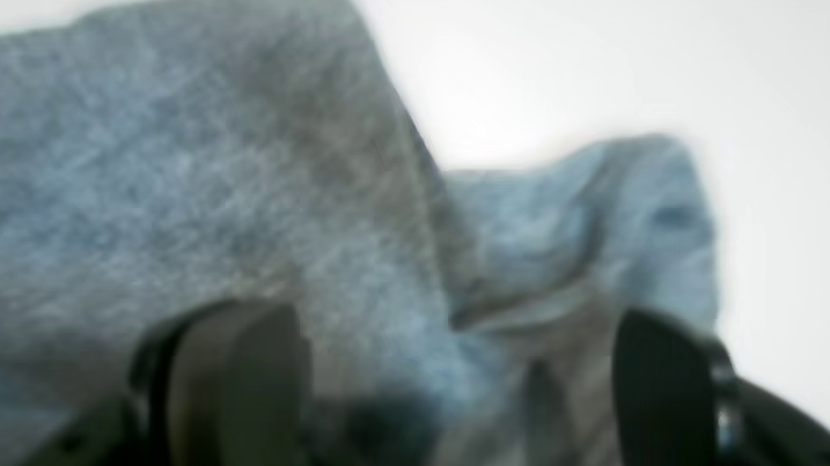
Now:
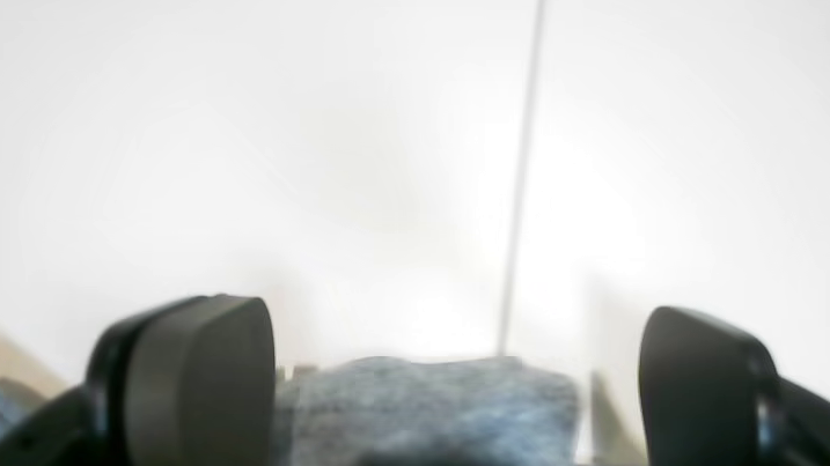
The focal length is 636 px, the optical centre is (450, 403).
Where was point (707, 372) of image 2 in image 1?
on the gripper
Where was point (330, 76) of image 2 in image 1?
out of view
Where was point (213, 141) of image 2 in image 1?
out of view
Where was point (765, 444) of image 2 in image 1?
on the gripper
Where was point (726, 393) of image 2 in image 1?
on the gripper
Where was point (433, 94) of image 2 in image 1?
out of view
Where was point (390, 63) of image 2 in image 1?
out of view
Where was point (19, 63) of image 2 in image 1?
out of view
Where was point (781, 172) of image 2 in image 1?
out of view
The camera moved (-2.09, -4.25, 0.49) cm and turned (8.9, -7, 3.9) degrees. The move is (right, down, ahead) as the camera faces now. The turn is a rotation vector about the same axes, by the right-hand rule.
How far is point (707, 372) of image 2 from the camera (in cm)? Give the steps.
Same point in image 1: it moves with the camera, so can't triangulate
Depth by eye ~ 8.4 cm
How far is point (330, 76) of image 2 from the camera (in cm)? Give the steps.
Same point in image 1: out of view, so can't triangulate
Depth by eye ~ 15.5 cm
